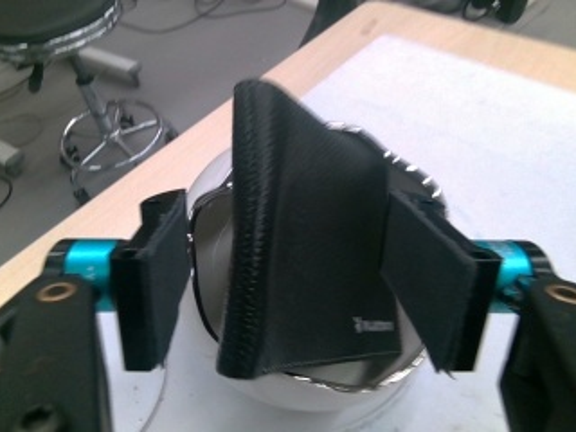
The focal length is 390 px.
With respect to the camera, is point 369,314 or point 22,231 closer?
point 369,314

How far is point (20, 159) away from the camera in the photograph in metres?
1.20

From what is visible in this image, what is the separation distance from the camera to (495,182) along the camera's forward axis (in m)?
0.32

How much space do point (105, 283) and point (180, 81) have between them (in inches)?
63.07

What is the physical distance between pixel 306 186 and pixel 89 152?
4.158 feet

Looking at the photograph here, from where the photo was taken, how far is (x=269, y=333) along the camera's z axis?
0.12m

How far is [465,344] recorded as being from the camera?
8.3cm

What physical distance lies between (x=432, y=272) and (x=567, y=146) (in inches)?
12.91

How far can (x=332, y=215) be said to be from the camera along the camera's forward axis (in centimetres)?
15.5

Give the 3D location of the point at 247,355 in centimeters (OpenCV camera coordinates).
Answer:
(-1.2, 4.1, 11.4)

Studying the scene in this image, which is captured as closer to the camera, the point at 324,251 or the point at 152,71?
the point at 324,251

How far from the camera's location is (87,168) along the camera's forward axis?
114.7 centimetres

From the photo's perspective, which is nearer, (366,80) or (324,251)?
(324,251)

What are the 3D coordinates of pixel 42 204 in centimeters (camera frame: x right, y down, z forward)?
(-76.4, -3.7, 114.5)

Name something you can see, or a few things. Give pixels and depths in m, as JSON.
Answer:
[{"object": "black leather wallet", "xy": [303, 252], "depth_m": 0.140}, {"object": "white bowl", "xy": [321, 398], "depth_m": 0.154}]

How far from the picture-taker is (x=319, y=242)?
14.7 centimetres

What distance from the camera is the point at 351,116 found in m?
0.37

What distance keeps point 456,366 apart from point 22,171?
4.869 ft
